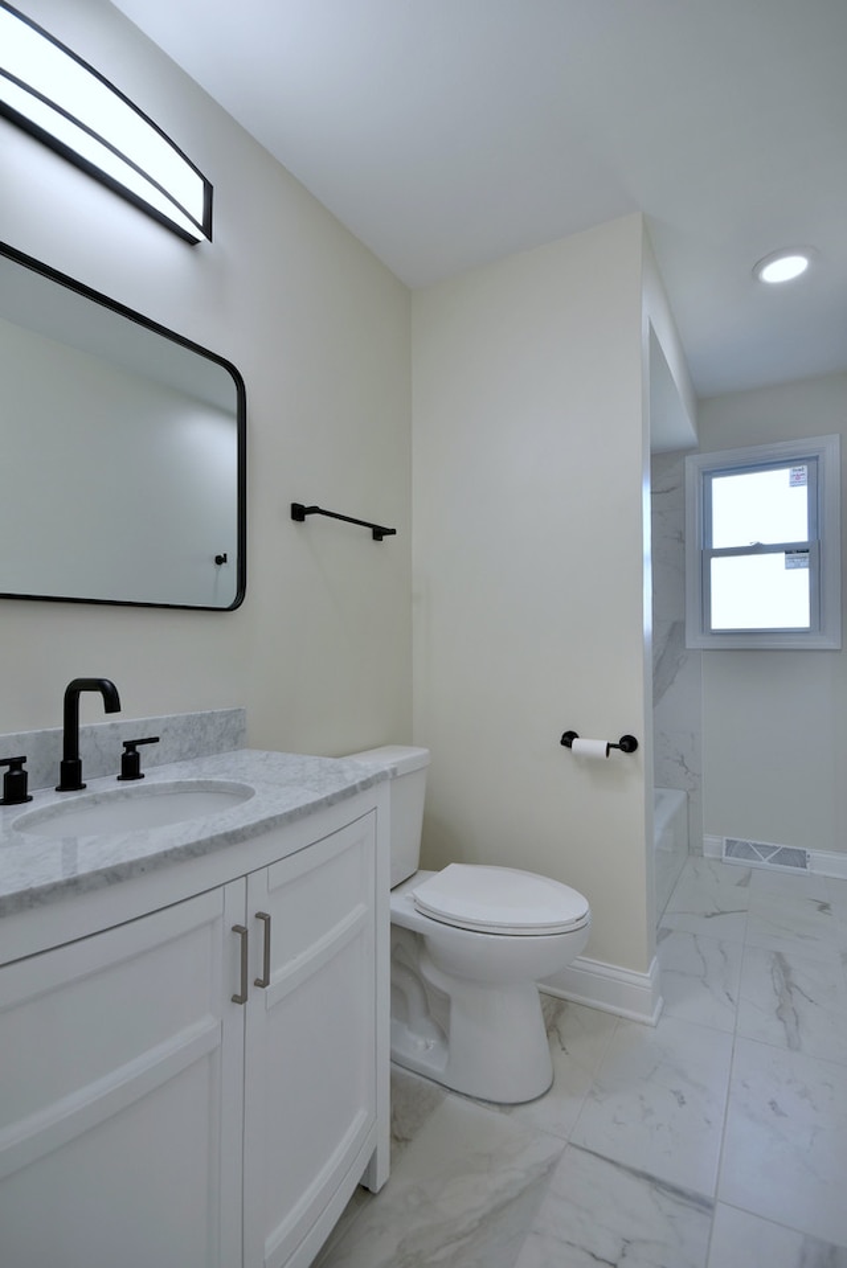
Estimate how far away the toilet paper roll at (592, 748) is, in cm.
190.0
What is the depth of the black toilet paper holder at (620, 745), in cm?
187.7
